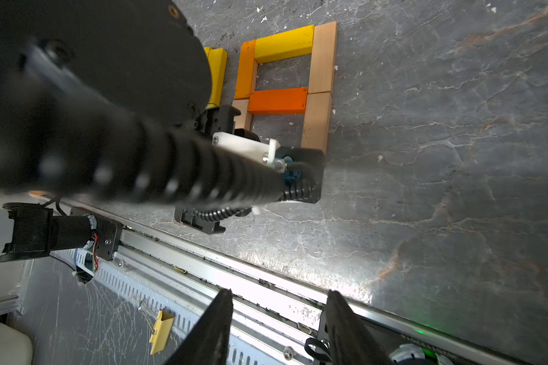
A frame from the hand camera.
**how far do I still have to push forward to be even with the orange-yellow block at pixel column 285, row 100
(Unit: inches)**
Approximately 9.1 inches

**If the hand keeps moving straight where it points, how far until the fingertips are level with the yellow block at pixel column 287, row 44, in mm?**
Approximately 276 millimetres

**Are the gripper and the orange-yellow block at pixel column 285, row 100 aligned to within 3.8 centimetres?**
No

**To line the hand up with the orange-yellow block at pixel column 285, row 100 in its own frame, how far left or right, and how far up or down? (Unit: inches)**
Right 0.1 inches, up 2.2 inches

